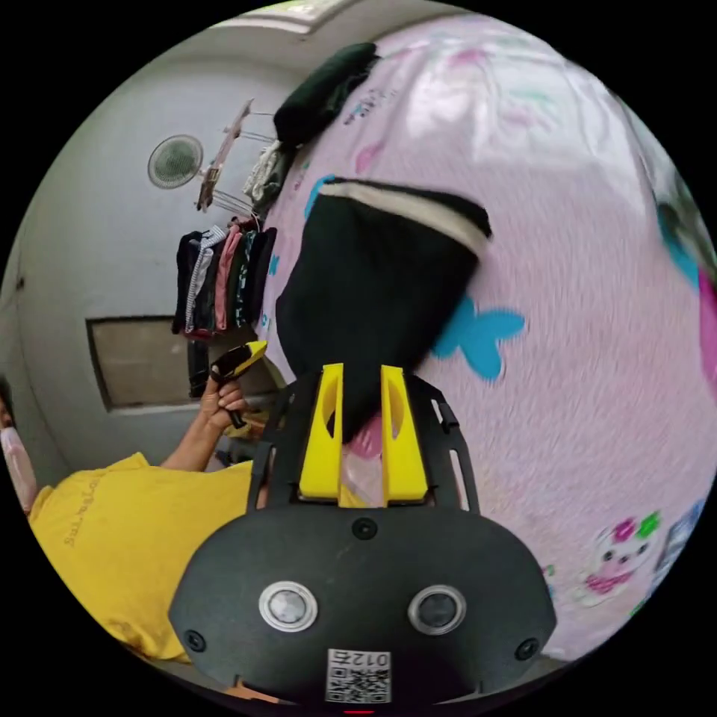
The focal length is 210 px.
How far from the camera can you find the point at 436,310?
16.4 centimetres

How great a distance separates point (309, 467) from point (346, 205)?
0.906 ft

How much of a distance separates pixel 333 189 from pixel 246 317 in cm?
54.8

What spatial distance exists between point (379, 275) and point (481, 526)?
0.657ft

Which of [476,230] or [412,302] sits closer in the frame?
[476,230]

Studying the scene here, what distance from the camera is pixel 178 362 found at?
1335 mm

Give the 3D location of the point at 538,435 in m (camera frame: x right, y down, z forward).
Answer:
(0.137, 0.053, 0.120)

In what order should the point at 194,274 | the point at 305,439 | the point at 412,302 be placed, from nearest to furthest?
the point at 305,439 < the point at 412,302 < the point at 194,274

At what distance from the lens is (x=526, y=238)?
11.9 cm

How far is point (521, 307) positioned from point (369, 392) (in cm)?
15.9

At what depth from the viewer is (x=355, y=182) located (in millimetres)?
204

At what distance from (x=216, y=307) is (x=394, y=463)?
2.374 feet

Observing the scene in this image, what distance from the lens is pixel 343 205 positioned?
0.219 metres

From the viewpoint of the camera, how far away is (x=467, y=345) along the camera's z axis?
16.6cm

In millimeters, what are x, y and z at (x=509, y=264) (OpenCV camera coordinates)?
(123, -82, 133)

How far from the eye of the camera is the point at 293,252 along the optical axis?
0.462 m

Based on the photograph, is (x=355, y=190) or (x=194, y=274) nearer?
(x=355, y=190)

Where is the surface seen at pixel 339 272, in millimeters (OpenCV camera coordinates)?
(-24, -108, 232)

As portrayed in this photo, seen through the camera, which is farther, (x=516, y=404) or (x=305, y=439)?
(x=516, y=404)

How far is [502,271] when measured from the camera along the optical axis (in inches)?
5.46

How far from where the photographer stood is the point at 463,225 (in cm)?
12.2

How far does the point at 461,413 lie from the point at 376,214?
0.209 meters

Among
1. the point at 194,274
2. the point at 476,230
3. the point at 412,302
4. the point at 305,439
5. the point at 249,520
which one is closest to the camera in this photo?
the point at 249,520
